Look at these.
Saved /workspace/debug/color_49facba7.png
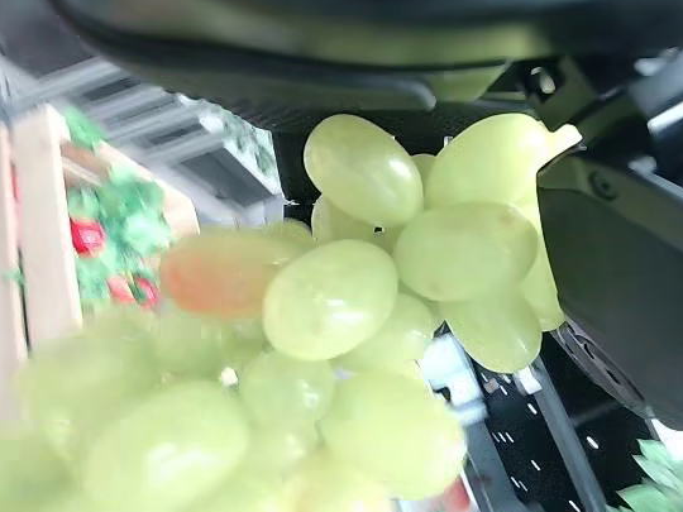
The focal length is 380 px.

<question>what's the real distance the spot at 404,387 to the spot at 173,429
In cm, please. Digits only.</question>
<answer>4.5</answer>
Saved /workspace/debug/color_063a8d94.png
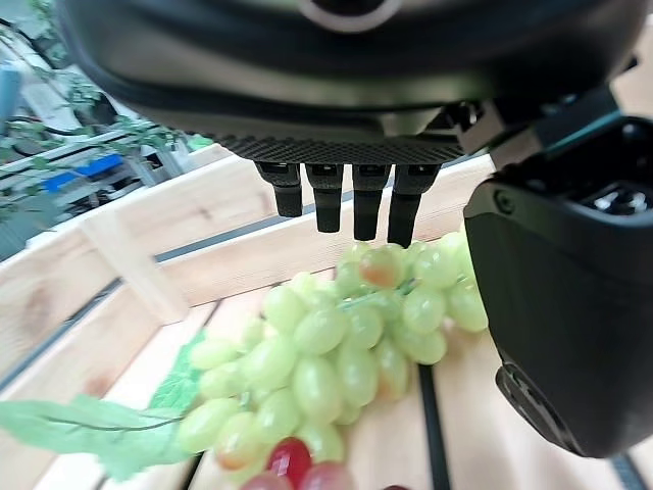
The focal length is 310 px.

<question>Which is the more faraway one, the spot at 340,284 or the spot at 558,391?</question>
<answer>spot at 340,284</answer>
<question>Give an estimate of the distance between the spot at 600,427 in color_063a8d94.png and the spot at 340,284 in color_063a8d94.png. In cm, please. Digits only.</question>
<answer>12.3</answer>
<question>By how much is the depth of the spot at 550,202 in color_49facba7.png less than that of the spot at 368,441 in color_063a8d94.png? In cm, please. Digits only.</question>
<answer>8.3</answer>
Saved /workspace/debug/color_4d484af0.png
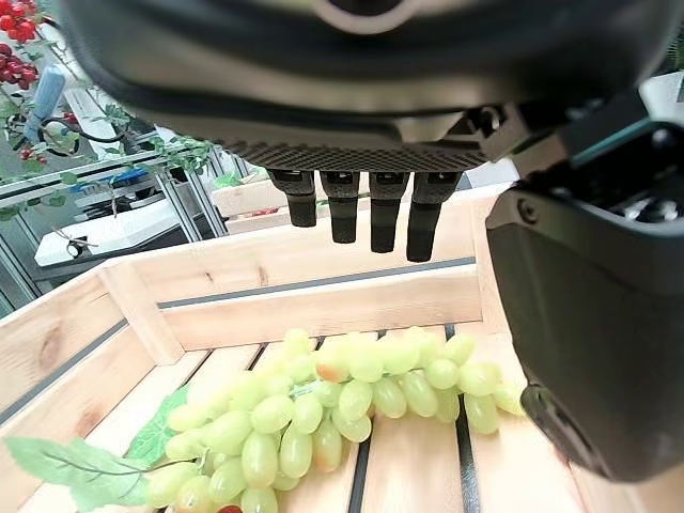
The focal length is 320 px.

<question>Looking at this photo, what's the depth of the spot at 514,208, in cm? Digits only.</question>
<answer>6.9</answer>
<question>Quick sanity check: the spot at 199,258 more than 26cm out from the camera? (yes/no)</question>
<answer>Yes</answer>
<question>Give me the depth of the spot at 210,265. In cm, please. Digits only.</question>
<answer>36.4</answer>
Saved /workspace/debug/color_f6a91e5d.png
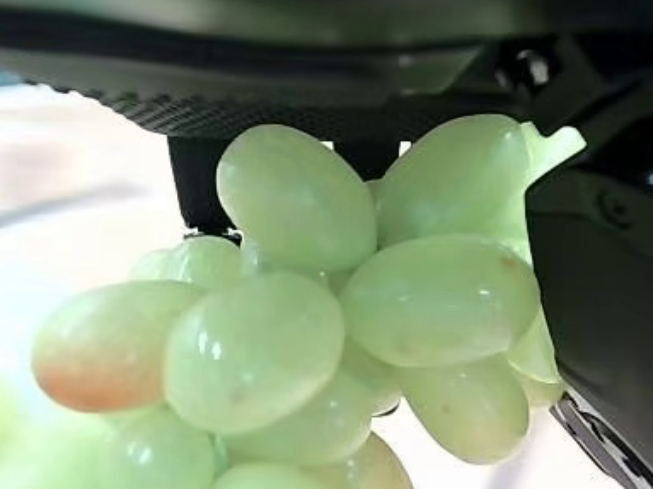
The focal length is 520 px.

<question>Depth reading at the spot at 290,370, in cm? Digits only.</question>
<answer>7.1</answer>
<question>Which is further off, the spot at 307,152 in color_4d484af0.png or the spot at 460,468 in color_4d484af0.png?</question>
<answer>spot at 460,468 in color_4d484af0.png</answer>
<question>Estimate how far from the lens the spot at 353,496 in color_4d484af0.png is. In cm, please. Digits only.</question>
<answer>19.6</answer>
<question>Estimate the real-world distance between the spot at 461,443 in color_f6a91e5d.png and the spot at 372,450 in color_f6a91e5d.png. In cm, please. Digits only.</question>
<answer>1.5</answer>
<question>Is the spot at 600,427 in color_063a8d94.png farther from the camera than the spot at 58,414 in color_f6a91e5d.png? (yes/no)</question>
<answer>No</answer>
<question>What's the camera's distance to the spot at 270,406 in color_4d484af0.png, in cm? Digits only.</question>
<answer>21.5</answer>
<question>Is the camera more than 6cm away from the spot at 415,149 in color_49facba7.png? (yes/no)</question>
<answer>Yes</answer>
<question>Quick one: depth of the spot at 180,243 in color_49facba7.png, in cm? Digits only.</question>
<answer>8.7</answer>
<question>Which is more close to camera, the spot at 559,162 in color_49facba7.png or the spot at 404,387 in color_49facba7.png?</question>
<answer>spot at 559,162 in color_49facba7.png</answer>
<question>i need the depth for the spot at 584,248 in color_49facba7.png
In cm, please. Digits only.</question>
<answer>6.7</answer>
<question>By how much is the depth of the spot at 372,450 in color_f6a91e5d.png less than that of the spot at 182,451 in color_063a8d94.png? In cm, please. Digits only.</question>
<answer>8.5</answer>
